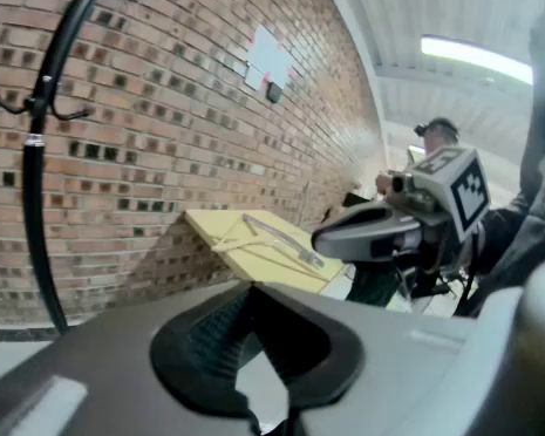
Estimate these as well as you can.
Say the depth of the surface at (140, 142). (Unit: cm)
Approximately 47.8 cm.

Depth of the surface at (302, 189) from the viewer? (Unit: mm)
1637 mm from the camera.

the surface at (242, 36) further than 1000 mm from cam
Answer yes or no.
No.

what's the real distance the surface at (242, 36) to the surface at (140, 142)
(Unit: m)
0.647 m or so.

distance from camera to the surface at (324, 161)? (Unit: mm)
The depth is 1751 mm.

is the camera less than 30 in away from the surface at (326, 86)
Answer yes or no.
No.

